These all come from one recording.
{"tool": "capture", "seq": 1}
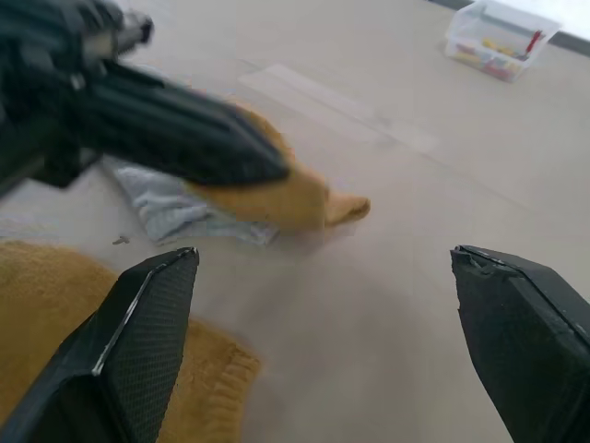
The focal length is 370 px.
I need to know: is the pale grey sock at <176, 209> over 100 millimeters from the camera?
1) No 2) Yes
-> 2
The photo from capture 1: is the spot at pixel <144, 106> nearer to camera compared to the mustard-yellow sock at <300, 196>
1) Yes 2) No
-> 1
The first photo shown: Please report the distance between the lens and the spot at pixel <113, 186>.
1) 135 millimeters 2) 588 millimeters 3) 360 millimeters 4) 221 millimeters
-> 4
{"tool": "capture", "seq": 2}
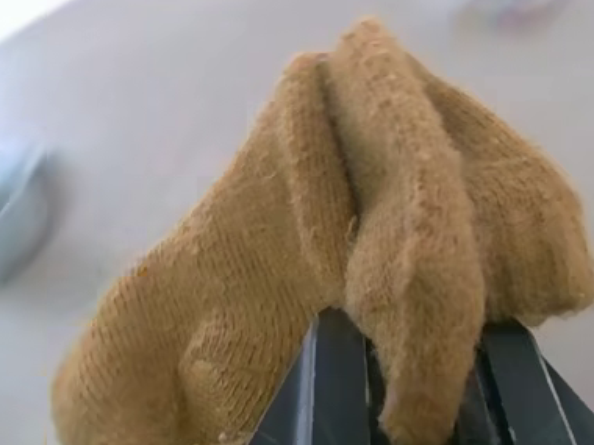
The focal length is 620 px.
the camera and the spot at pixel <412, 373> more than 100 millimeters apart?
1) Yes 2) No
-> 2
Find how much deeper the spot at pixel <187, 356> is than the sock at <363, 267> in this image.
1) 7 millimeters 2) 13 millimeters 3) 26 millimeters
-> 3
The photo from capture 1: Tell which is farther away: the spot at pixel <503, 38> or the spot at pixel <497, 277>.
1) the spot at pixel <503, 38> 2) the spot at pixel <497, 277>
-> 1
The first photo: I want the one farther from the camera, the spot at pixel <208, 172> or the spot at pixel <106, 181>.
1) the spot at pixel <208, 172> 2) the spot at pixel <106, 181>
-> 2
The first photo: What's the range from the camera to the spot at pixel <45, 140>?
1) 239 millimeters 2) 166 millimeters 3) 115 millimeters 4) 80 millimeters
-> 3
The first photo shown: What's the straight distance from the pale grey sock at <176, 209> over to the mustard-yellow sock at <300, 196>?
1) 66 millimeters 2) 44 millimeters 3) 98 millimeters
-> 3
